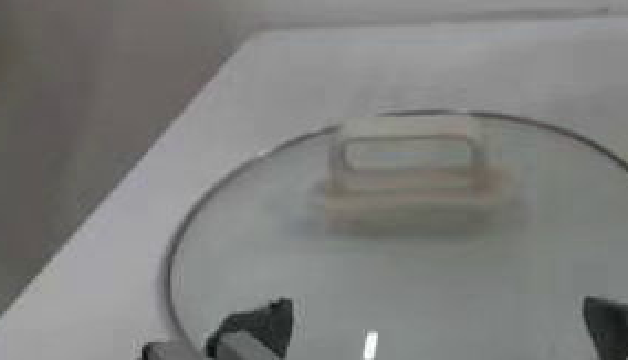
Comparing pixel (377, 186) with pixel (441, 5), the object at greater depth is pixel (441, 5).
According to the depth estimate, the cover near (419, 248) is 40.8 centimeters from the camera.
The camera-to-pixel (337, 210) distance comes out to 45.3 centimeters.
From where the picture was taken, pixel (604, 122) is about 50.0 centimeters away.
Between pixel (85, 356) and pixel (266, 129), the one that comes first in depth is pixel (85, 356).
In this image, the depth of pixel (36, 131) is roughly 93.3 centimeters.
